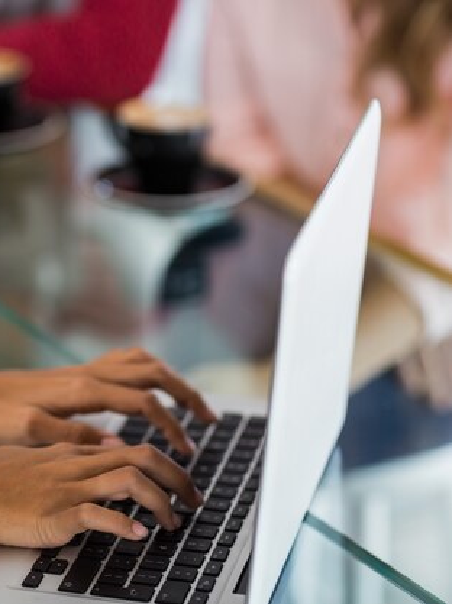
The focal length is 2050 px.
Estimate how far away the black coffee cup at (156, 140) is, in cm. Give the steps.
Edges: (162, 105), (162, 193)
Actual span ≈ 7.4 cm
Apparent span = 193 - 105 = 88 px
Depth = focal length × actual span / apparent span = 2050 × 7.4 / 88 = 172.4 cm
